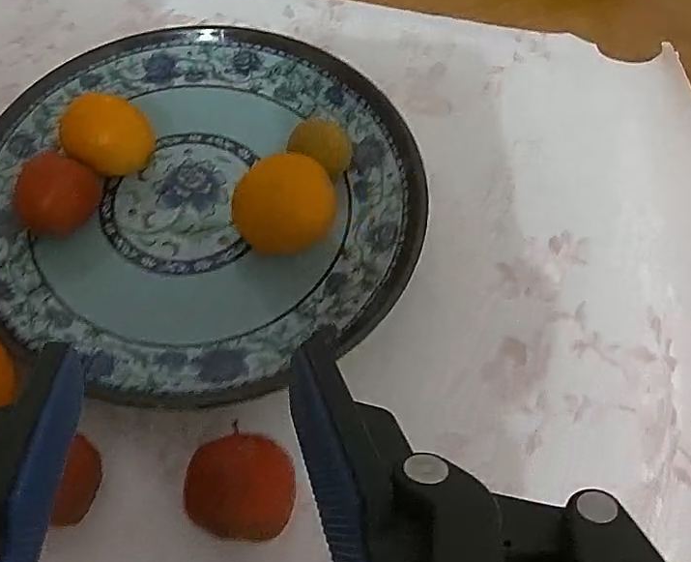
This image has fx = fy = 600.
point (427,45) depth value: 28.4 cm
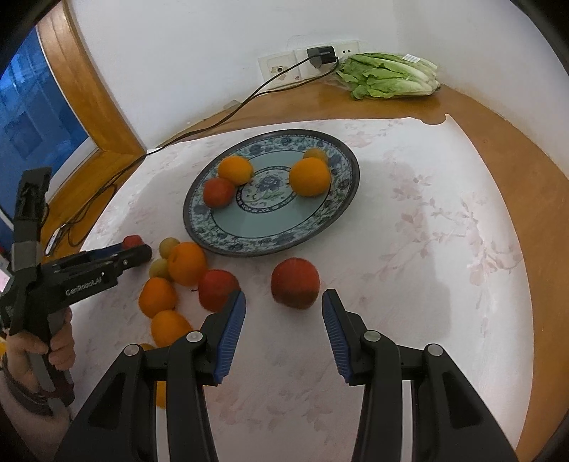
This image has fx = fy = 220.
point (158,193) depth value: 27.9 cm
